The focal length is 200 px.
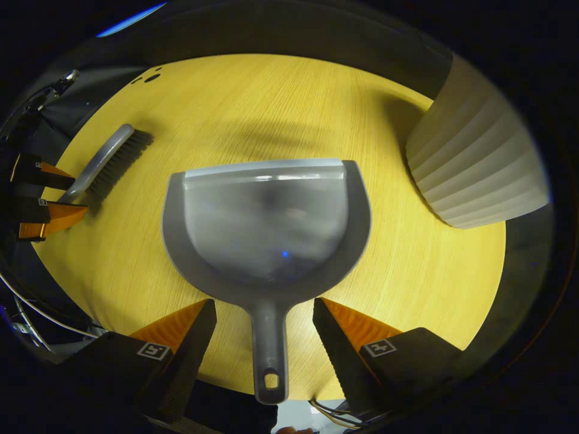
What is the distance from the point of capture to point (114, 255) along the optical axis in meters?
0.176

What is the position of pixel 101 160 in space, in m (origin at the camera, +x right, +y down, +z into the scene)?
(-0.240, -0.090, 0.150)

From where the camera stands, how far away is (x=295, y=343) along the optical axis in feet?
0.549

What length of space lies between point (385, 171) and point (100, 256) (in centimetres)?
43.2

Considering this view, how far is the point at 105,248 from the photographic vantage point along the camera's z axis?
0.580ft

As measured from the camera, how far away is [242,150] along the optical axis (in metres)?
0.231

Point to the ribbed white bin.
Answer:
(476, 163)

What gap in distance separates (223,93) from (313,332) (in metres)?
0.442

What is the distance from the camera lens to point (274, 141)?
0.783 feet

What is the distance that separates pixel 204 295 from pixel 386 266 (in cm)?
21.0

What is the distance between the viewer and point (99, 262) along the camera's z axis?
169mm

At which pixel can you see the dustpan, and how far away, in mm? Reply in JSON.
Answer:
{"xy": [265, 223], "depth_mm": 199}

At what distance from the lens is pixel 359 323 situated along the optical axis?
0.317 ft

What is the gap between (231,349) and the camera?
0.160 meters

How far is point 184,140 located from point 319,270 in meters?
0.270

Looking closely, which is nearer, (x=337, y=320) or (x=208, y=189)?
(x=337, y=320)

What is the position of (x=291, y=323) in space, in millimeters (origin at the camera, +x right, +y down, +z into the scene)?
(7, 127, 174)

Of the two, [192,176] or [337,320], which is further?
[192,176]

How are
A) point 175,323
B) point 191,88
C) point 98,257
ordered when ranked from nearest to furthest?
point 175,323 → point 98,257 → point 191,88
